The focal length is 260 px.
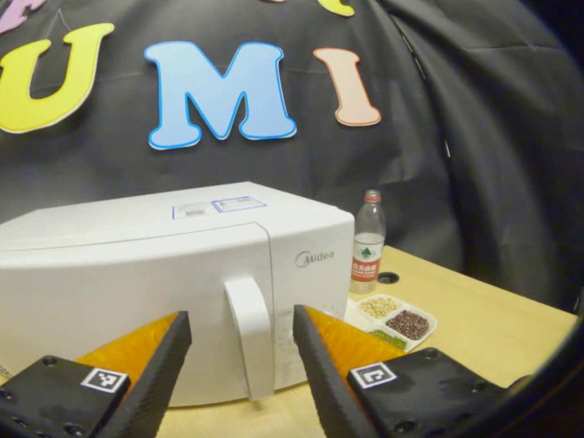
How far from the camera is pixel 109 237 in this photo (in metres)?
0.154

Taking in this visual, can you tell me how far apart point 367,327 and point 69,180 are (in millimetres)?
669

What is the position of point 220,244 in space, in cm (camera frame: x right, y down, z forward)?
(-4.7, 2.0, 16.2)

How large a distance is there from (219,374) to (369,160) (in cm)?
71.3

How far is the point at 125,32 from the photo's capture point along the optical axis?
35.7 cm

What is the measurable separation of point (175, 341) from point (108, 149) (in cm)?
49.9

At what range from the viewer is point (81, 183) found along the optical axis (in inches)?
15.25

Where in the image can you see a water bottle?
(368, 241)

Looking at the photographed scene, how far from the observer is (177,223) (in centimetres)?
19.3

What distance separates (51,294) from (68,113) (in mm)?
478

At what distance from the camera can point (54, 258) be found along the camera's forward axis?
4.50 inches

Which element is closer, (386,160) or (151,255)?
(151,255)

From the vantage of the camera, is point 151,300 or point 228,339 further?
point 228,339

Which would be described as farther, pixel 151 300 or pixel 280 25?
pixel 280 25

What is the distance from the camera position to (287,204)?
0.809 feet

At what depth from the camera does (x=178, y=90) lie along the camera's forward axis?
45.6 cm

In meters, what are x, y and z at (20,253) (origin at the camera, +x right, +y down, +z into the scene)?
(-0.200, 0.038, 0.106)

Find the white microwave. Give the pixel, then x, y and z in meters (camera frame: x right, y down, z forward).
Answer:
[108,288], at (-0.121, 0.059, 0.134)

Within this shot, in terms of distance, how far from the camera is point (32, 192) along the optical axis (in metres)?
0.321
